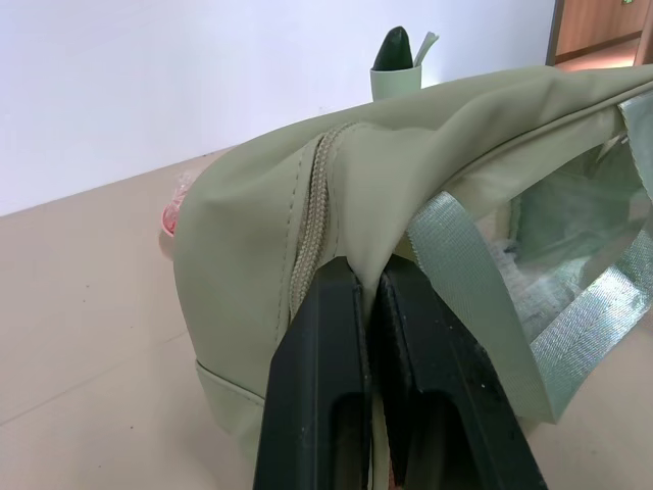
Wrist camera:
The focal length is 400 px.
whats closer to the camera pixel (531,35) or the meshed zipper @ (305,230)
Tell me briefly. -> The nearer one is the meshed zipper @ (305,230).
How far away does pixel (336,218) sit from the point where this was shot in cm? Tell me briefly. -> Estimated at 9.9 cm.
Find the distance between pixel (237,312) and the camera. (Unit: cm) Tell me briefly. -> That's 12.3 cm.
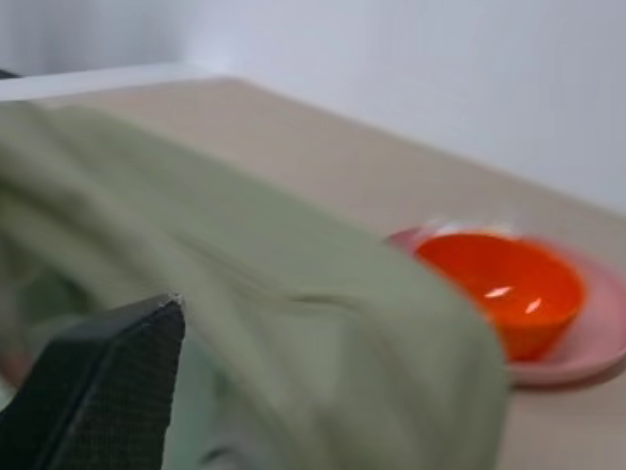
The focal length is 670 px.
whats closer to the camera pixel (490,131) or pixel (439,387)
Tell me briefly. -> The nearer one is pixel (439,387).
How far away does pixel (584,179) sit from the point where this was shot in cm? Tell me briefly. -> Estimated at 66.5 cm.
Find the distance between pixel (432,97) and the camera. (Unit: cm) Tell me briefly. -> That's 76.2 cm.
